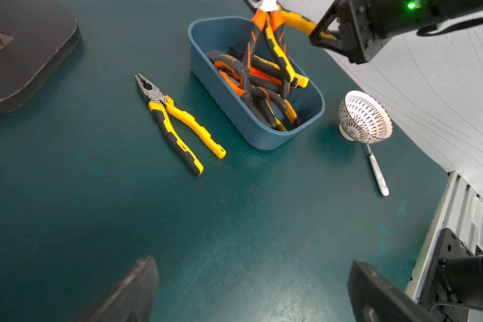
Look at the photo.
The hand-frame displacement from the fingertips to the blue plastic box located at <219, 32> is 0.063 meters to the left, 0.111 meters up and 0.375 meters forward.
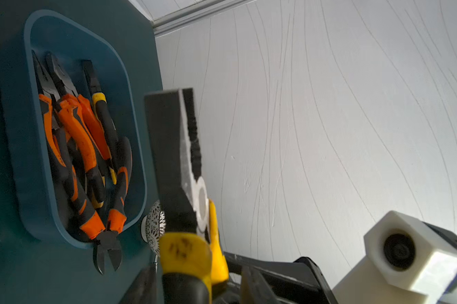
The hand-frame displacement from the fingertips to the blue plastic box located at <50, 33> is 0.180 meters to the left, 0.080 meters up and 0.247 meters forward.
